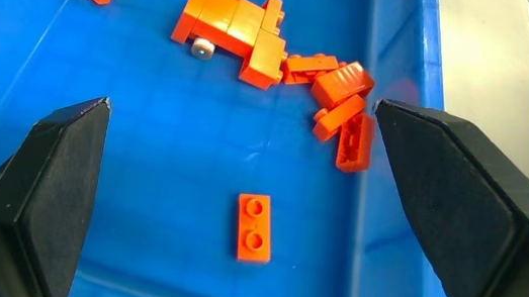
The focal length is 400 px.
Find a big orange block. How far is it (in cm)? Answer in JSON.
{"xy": [253, 206], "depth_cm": 19.0}
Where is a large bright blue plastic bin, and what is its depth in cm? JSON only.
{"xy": [23, 47], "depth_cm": 22.7}
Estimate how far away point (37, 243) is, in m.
0.062
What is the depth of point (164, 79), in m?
0.234
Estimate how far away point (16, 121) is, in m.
0.214
